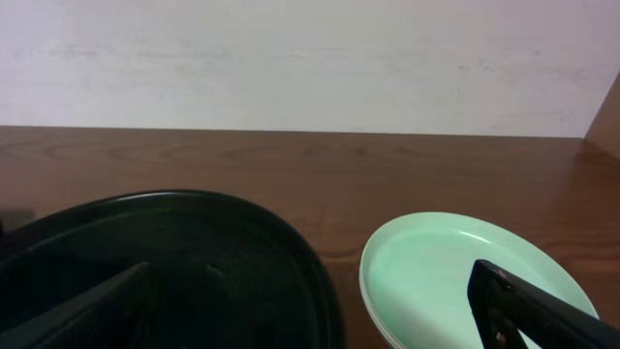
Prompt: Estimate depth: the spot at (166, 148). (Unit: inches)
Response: about 21.1 inches

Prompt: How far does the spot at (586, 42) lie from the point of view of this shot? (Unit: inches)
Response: about 20.0 inches

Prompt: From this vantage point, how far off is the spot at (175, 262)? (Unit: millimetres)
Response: about 314 millimetres

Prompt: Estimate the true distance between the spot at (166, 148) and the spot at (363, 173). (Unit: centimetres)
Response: about 33.5 centimetres

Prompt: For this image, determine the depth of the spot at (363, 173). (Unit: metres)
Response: about 0.482 metres

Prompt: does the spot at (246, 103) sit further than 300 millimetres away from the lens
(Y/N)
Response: Y

